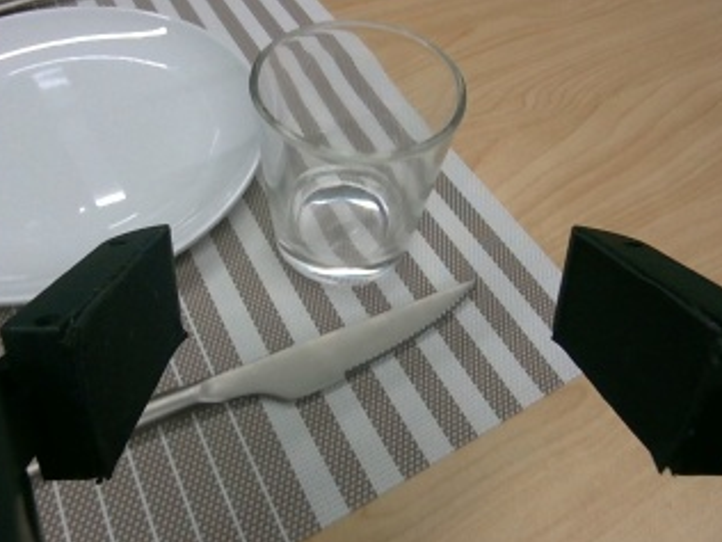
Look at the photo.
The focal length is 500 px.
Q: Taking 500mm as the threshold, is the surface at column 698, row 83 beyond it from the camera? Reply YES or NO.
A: NO
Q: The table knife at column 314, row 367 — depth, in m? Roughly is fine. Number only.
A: 0.20
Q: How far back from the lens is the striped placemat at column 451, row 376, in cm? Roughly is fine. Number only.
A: 21
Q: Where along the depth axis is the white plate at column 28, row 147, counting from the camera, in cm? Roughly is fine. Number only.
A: 25
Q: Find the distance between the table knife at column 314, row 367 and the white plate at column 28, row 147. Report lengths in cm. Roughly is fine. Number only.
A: 19
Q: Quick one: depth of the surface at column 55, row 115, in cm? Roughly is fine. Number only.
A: 26
